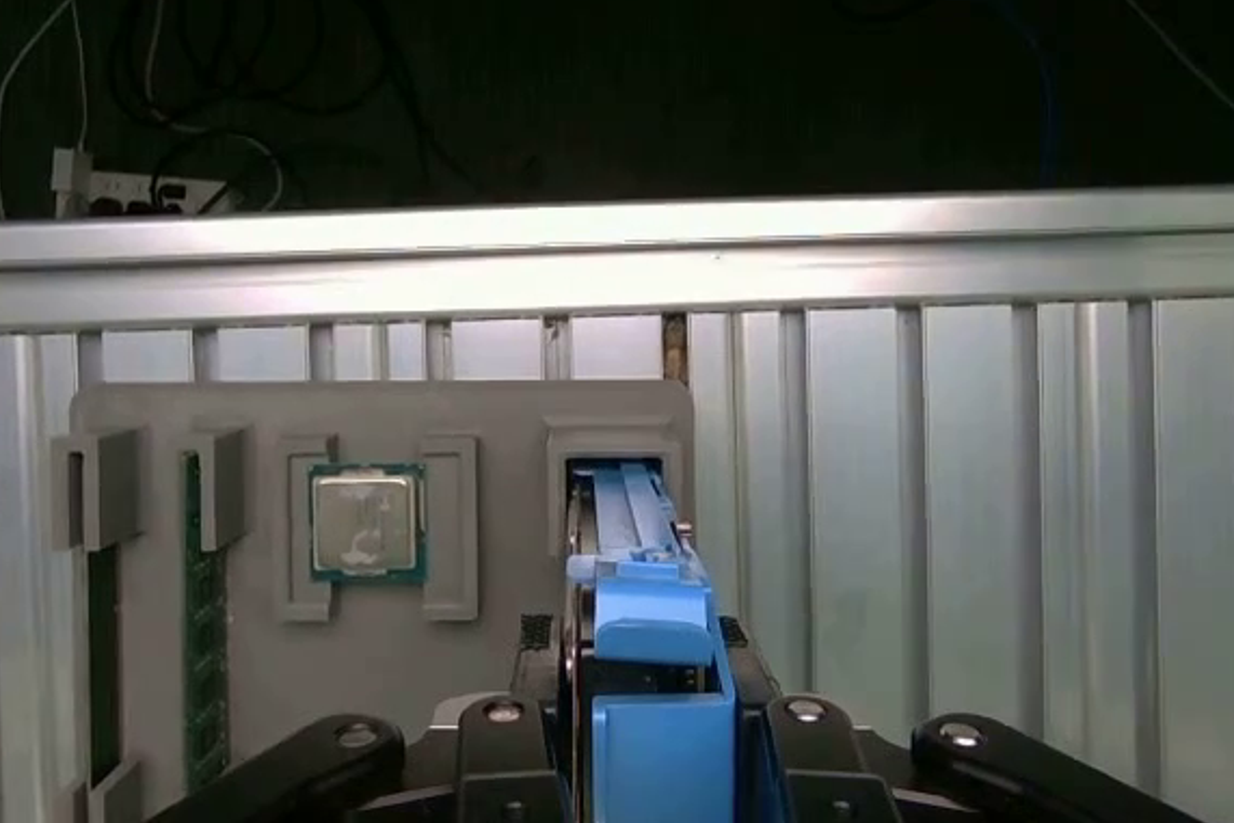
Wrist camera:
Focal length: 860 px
Q: If the true camera distance of the memory sticks at x=204, y=614 were mistakenly recorded as the distance of the disk at x=649, y=623, would the recorded value for the disk at x=649, y=623 be too high or too low?
A: too high
Q: Imagine walking toward the camera from a point far beyond both objects along its line of sight. Which would you reach first, the square processor chip at x=368, y=521 or the disk at x=649, y=623?
A: the square processor chip
Q: Would tapping the square processor chip at x=368, y=521 from the left move it closer to the middle of the image?
A: yes
Q: If a finger tracing straight across the picture must touch the memory sticks at x=204, y=614 before the disk at x=649, y=623, does it start from the right or left?
A: left
Q: If the picture were rotated 90 degrees to the left, would the disk at x=649, y=623 sit above or below the square processor chip at x=368, y=521?
A: above
